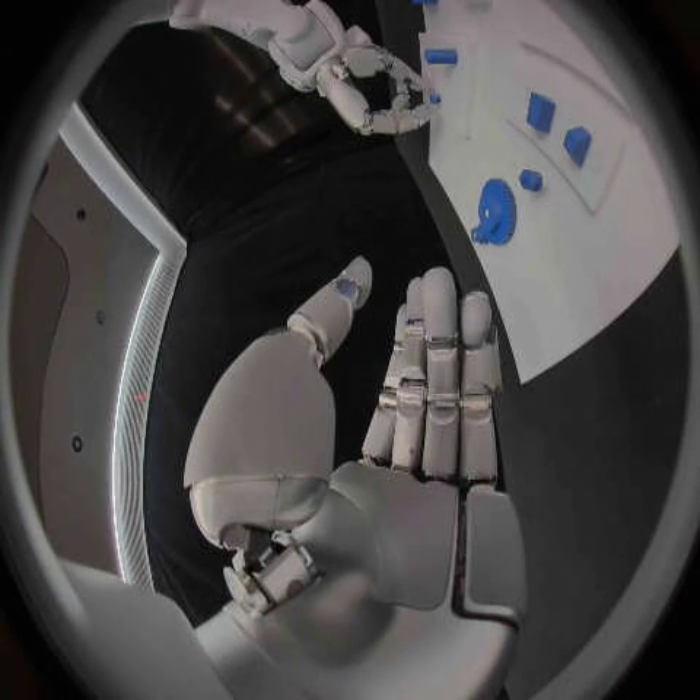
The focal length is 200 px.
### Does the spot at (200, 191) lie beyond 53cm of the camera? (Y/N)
Y

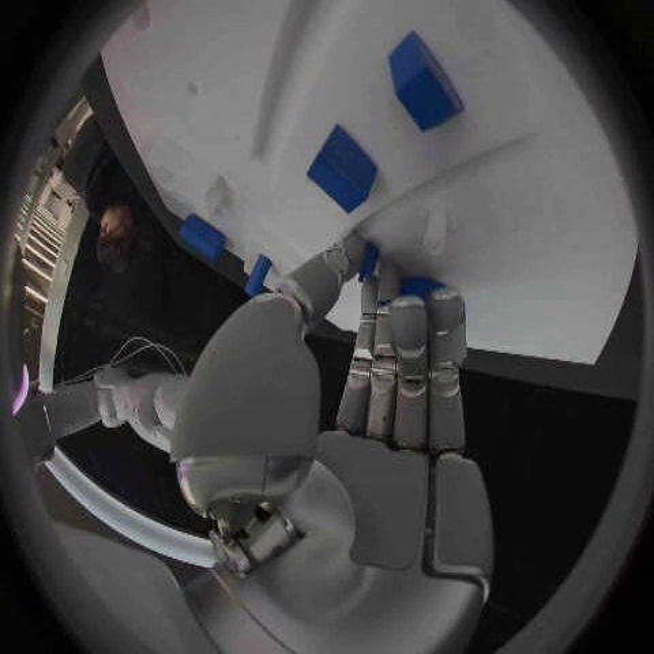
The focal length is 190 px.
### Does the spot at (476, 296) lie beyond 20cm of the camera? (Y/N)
N

